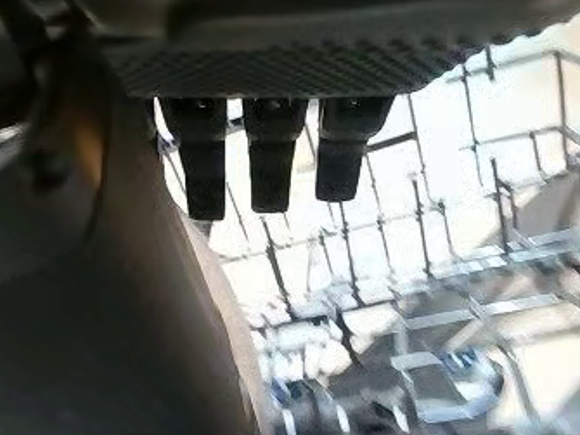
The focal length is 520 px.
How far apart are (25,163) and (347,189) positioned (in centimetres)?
11.0

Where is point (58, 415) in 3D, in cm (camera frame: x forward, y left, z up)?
(5.8, 2.8, -2.4)

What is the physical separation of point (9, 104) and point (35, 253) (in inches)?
0.53

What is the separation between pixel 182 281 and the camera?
66mm

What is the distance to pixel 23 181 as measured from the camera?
0.150 ft

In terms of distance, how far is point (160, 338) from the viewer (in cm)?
6.1

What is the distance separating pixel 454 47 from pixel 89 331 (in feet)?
0.188

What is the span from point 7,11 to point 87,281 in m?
0.025

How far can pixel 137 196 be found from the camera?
0.058 metres

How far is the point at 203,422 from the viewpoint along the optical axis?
69 mm

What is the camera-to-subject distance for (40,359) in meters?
0.053

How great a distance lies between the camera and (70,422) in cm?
5.8

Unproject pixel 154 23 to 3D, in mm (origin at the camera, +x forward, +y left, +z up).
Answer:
(54, 13, 19)

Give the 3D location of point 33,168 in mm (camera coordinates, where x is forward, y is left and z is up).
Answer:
(46, 23, 4)

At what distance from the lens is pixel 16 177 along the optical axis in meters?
0.045

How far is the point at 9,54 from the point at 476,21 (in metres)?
0.047

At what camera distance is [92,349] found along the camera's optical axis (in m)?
0.055
